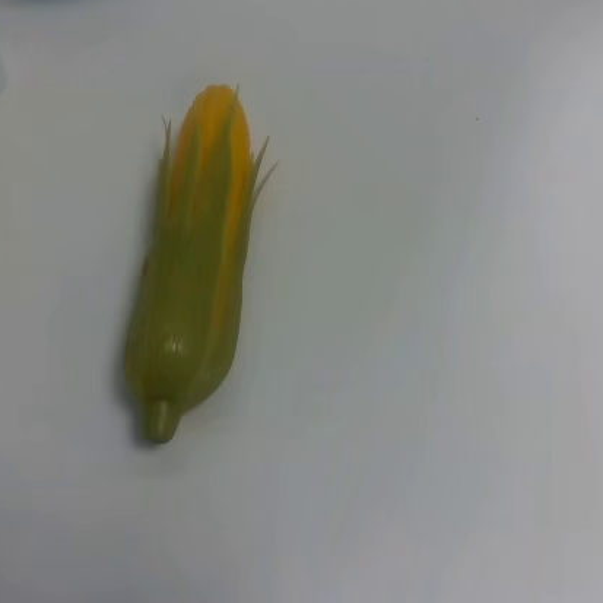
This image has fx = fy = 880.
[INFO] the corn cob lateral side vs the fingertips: Left.
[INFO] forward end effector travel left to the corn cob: 249 mm.
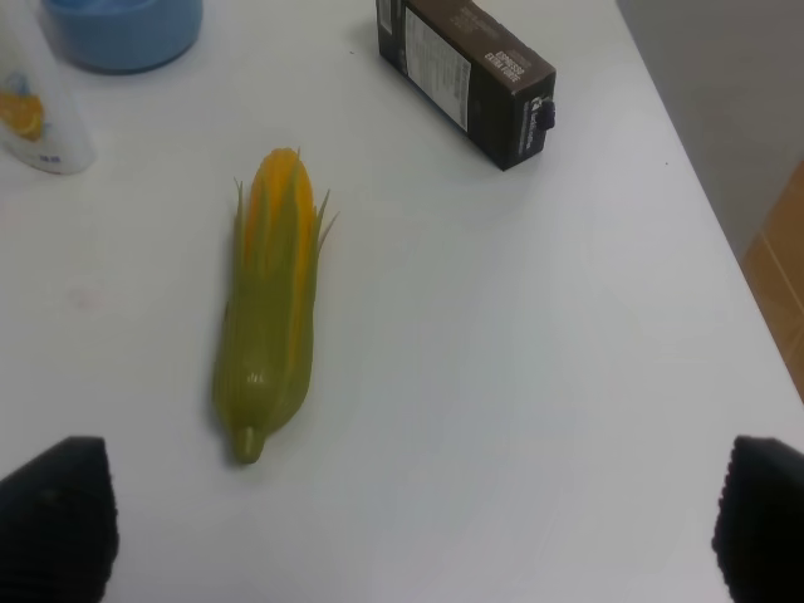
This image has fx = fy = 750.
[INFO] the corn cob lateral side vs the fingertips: Left.
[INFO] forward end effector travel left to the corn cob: 254 mm.
